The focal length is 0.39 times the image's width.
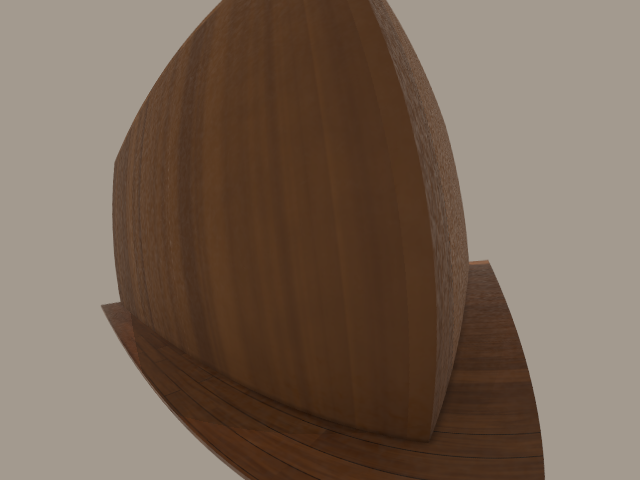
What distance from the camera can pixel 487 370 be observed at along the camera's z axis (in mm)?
1101

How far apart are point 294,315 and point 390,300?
460 mm

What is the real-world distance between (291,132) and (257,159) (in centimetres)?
24.1

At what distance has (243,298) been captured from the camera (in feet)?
4.213

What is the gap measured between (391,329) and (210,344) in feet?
4.528

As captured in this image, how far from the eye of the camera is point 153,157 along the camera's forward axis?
2197 mm

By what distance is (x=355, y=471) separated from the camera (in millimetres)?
639

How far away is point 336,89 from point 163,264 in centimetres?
211.6

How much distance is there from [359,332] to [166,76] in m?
3.368

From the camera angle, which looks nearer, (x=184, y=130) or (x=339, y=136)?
(x=339, y=136)

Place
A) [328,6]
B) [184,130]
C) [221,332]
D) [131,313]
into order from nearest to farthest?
[328,6], [221,332], [184,130], [131,313]

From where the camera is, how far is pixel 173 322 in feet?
6.608

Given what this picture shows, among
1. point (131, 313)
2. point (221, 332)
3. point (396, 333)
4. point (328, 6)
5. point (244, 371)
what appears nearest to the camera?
point (396, 333)

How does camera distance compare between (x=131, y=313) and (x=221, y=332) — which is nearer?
(x=221, y=332)

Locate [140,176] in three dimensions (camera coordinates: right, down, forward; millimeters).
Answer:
(-2318, -820, 2540)

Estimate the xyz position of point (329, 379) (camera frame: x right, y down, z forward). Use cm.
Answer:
(4.2, 62.0, 98.1)

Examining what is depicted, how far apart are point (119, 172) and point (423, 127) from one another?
533.8 centimetres

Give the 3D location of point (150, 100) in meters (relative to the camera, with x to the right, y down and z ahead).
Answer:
(-2.371, -1.951, 2.504)

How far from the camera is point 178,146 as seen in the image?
1.759 metres

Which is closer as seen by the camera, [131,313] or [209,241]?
[209,241]

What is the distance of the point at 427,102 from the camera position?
1.635 m

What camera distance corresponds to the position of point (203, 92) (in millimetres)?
1525

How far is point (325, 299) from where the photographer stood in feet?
3.184
